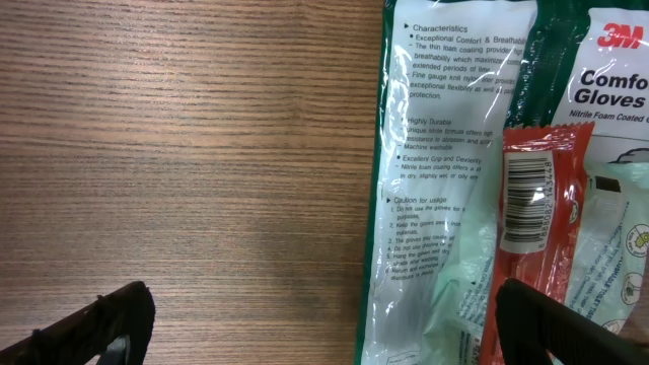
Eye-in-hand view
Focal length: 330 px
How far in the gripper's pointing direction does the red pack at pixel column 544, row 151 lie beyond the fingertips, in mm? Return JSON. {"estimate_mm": 23}
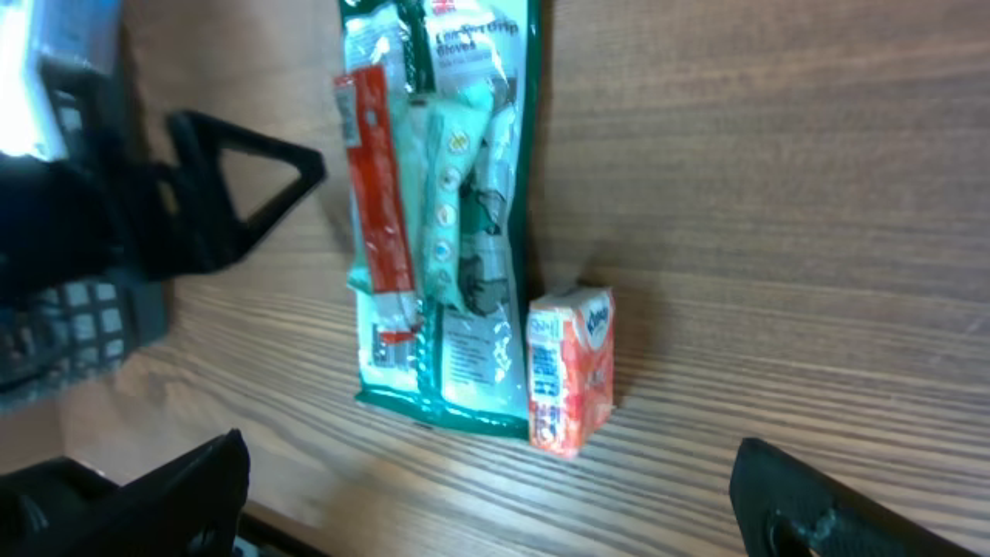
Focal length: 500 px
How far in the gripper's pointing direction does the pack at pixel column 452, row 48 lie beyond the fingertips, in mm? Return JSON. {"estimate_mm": 225}
